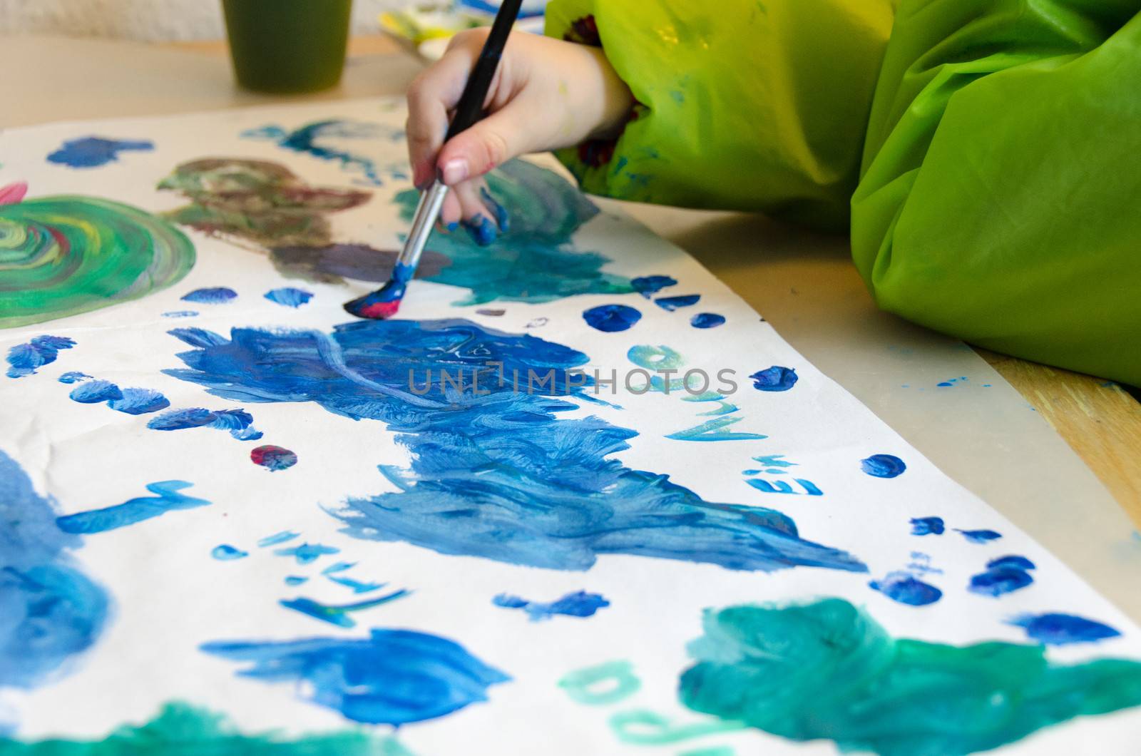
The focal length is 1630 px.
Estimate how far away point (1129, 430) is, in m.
0.591
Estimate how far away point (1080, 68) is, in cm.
58.3
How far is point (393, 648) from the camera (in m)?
0.487
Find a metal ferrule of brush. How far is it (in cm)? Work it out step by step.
Position in the image: (422, 223)
Edges: (405, 265), (439, 180)
Apparent size = √((439 - 405)² + (265 - 180)²) = 92 px
True size ≈ 3.7 cm
Depth = focal length · true size / apparent size = 1630 · 3.7 / 92 = 65.6 cm
